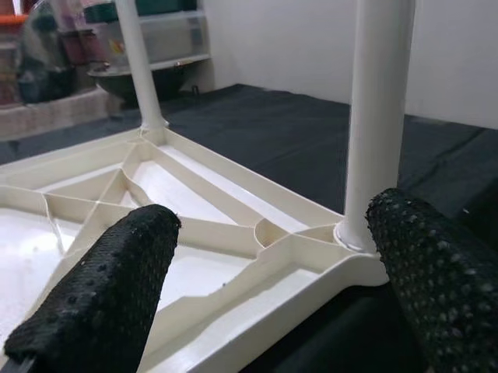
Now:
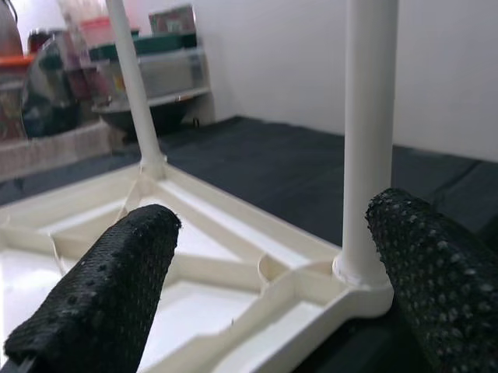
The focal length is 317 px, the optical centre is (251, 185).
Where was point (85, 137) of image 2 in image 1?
[82, 104]
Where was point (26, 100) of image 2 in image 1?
[20, 63]
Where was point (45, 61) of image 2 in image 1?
[38, 21]
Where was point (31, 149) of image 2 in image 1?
[27, 114]
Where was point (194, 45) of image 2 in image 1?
[194, 8]
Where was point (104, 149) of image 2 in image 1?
[101, 114]
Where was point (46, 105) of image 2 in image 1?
[40, 69]
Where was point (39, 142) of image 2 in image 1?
[35, 107]
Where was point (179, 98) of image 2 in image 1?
[178, 63]
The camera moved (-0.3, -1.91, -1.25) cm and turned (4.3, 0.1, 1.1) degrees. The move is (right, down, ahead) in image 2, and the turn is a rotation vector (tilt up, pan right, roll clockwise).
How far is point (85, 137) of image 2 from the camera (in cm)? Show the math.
In image 1: (82, 104)
Lens distortion: small
Corrected for the turn = (82, 104) rotated by (-4.3, -0.1, -1.1) degrees = (83, 132)
Parallax in y = 132 - 137 = -5 px, too small to triangulate
Depth ≈ 121.7 cm
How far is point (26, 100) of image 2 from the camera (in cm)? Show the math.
In image 1: (20, 63)
Lens distortion: small
Corrected for the turn = (20, 63) rotated by (-4.3, -0.1, -1.1) degrees = (23, 94)
Parallax in y = 94 - 100 = -6 px, too small to triangulate
Depth ≈ 108.1 cm
